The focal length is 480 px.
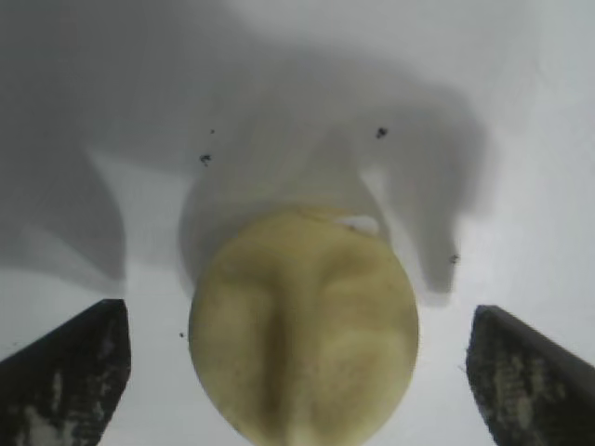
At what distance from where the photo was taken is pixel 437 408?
0.145 m

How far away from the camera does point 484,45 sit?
0.116 meters

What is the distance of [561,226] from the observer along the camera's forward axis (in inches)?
5.06

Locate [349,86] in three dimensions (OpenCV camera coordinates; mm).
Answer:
(12, -31, 118)

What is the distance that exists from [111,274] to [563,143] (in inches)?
4.88

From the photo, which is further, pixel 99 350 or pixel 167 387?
pixel 167 387

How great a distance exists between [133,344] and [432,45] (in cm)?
11.4

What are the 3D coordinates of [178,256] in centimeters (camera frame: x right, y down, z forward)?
(-3.3, 1.2, 13.0)

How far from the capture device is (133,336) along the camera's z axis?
0.137 m

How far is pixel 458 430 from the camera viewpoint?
14.8 centimetres

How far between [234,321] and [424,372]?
0.068 meters

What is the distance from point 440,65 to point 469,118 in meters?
0.015

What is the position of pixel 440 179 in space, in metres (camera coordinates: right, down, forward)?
(0.037, -0.009, 0.125)

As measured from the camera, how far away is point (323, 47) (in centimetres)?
11.6

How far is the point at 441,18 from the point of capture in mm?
114

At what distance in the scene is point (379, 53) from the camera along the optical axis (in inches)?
4.58

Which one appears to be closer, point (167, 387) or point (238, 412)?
point (238, 412)

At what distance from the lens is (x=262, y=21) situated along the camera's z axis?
0.375ft

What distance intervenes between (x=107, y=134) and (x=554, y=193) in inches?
4.58
